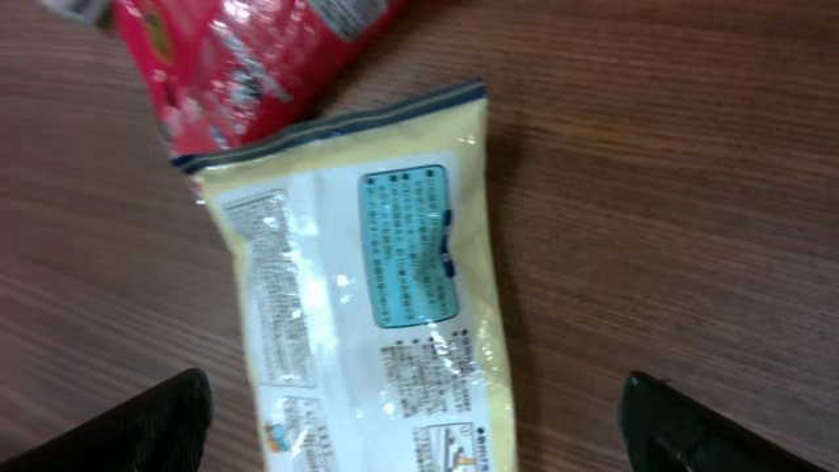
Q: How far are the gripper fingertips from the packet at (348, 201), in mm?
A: 85
